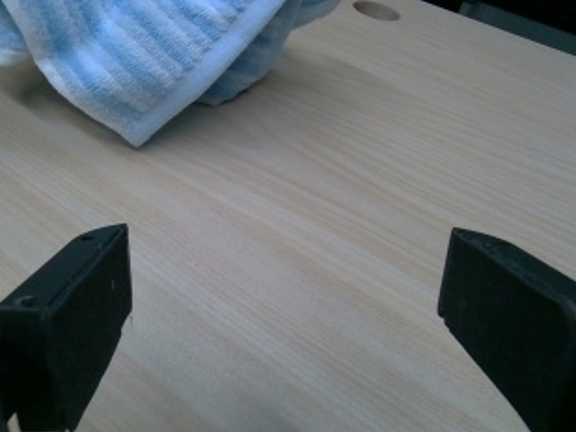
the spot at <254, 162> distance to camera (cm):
22
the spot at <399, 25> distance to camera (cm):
40
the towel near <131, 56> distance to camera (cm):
19
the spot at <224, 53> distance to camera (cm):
20
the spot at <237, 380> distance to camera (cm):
14
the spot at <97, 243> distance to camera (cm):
8
